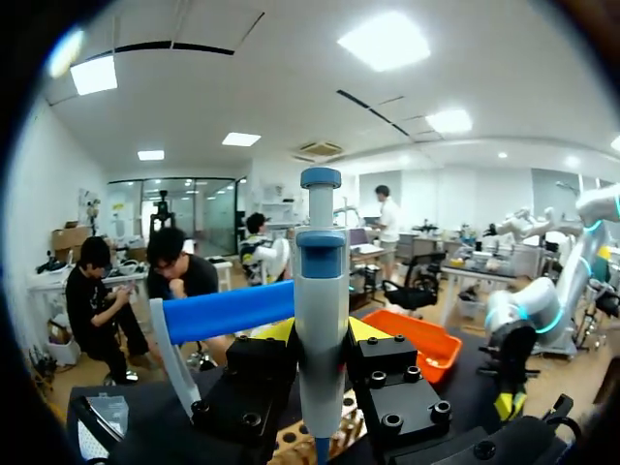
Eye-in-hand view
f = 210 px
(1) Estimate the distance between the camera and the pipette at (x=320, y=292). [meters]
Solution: 0.08
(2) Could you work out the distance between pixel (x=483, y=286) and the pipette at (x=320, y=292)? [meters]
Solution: 3.38
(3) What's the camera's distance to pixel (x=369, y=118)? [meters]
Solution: 2.61
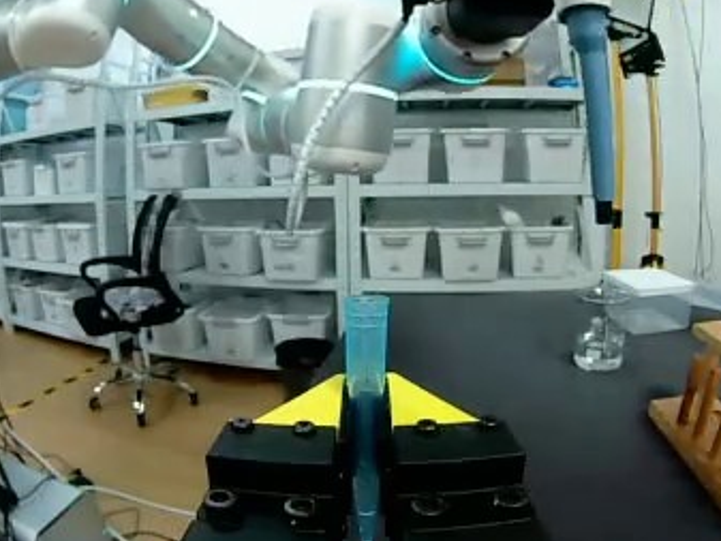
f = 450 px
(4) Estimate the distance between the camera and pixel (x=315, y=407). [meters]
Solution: 0.10
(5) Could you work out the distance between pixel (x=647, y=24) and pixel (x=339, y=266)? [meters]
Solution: 1.78
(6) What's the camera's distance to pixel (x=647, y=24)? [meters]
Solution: 1.46
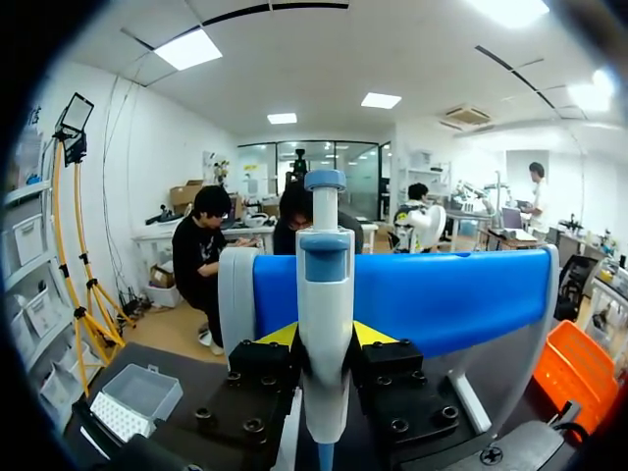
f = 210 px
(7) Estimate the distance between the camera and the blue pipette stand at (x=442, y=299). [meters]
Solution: 0.11
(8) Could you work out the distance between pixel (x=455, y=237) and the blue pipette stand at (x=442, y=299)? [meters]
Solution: 3.09
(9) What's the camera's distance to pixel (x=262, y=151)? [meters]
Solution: 5.16
